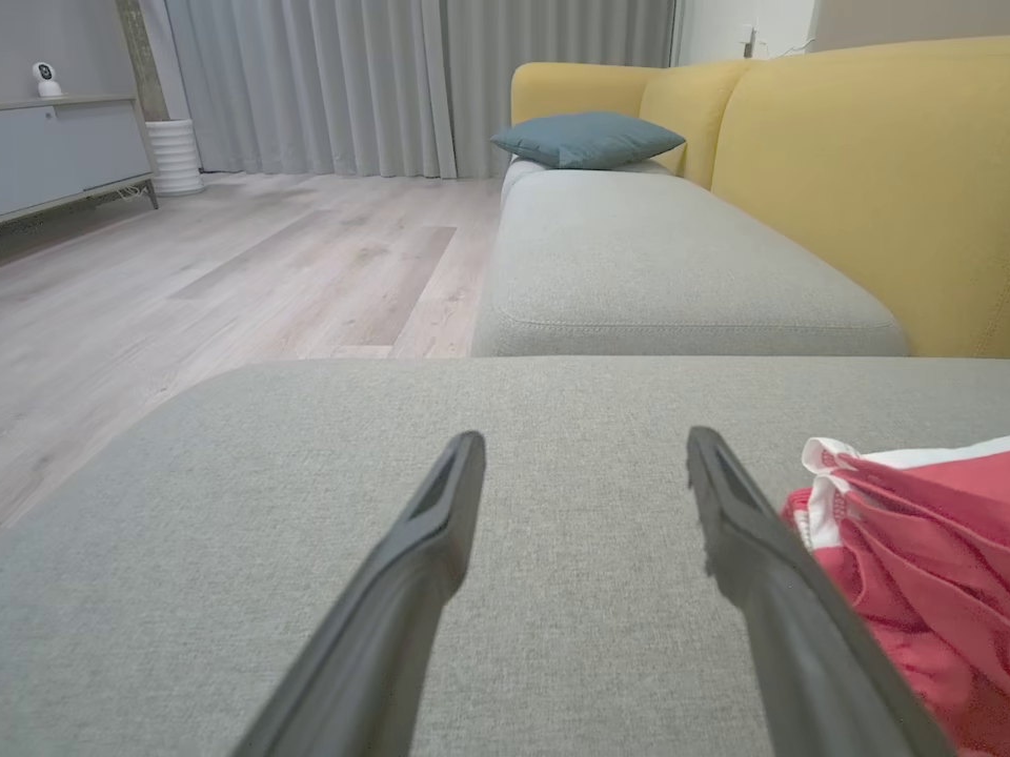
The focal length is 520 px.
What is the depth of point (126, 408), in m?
0.984
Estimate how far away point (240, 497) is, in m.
0.279
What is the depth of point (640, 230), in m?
0.845
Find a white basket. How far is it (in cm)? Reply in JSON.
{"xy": [168, 133], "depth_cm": 251.6}
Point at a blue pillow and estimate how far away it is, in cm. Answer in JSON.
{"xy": [599, 140], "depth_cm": 156.5}
